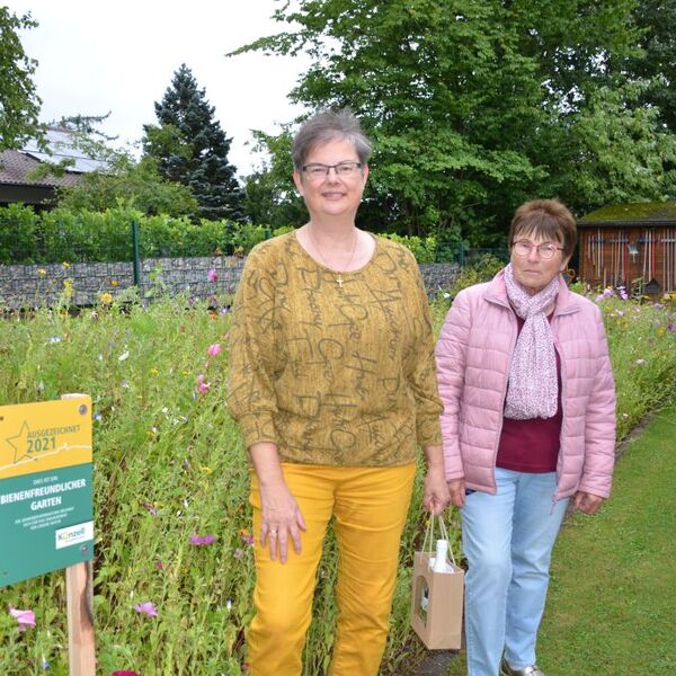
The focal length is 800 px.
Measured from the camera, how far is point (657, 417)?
8.91m

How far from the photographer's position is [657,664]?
3922mm

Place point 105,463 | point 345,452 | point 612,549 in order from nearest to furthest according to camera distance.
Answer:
point 345,452, point 105,463, point 612,549

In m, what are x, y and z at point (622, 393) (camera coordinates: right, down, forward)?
(2.86, 0.56, 8.00)

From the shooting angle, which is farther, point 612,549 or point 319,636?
point 612,549

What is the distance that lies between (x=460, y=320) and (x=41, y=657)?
1.90 meters

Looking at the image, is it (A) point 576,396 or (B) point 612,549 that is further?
(B) point 612,549

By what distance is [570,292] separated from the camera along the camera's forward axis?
3209 millimetres

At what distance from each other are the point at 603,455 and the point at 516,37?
2407 cm

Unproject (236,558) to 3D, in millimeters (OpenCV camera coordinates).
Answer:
(-437, 944, 3408)

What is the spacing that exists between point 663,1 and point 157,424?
33.2 meters

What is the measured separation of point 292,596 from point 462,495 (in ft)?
2.87

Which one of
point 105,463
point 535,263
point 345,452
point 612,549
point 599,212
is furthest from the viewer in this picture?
point 599,212

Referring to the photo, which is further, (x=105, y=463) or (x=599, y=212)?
(x=599, y=212)

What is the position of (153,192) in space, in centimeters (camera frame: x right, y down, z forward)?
(-672, -532, 2900)

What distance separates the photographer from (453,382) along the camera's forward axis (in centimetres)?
307

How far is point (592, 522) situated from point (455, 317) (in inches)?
134

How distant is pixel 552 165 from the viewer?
26.8 m

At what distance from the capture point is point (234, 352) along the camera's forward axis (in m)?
2.48

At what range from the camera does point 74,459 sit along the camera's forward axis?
2305 millimetres

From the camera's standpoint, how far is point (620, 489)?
6.56 meters

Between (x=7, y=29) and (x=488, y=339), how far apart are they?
1767cm

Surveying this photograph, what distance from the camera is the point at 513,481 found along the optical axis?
3092 mm
